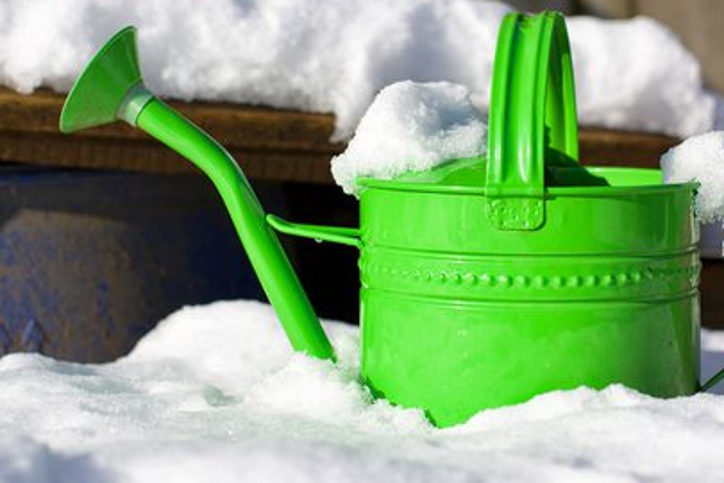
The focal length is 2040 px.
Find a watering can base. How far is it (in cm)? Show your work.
Location: (522, 351)
Edges: (362, 355), (698, 347)
Span in pixels = √((698 − 362)² + (355 − 347)²) = 336 px
Physical span ≈ 16.6 cm
Depth = focal length × physical span ÷ span in pixels = 2040 × 16.6 ÷ 336 = 100.8 cm
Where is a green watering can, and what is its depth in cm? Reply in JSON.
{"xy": [485, 249], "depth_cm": 99.6}
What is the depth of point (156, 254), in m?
1.324
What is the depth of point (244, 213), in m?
1.080
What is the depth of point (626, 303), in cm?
100.5
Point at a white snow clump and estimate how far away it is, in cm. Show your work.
Location: (412, 133)
Edges: (333, 163), (474, 108)
Span in pixels = √((474 − 333)² + (163 − 108)²) = 151 px
Physical span ≈ 7.8 cm
Depth = focal length × physical span ÷ span in pixels = 2040 × 7.8 ÷ 151 = 105.4 cm
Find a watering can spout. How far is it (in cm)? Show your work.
Location: (195, 145)
Edges: (95, 56), (331, 356)
Span in pixels = √((331 − 95)² + (356 − 56)²) = 382 px
Physical span ≈ 20.2 cm
Depth = focal length × physical span ÷ span in pixels = 2040 × 20.2 ÷ 382 = 107.9 cm
